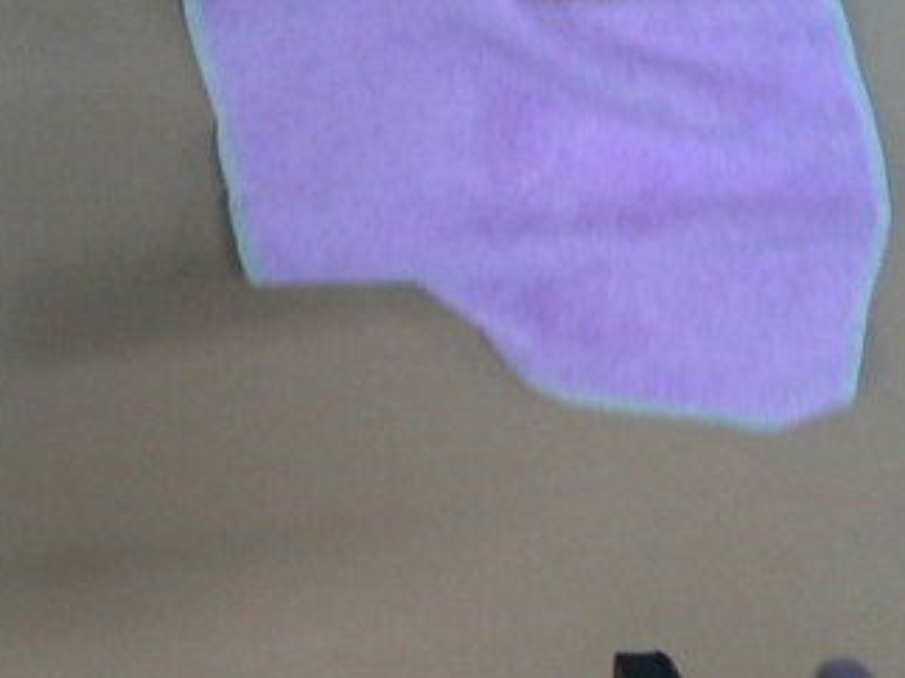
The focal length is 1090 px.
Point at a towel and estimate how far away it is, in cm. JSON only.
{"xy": [626, 183], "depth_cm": 39.4}
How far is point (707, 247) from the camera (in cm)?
40.4
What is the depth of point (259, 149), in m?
0.392
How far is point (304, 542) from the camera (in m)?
0.449
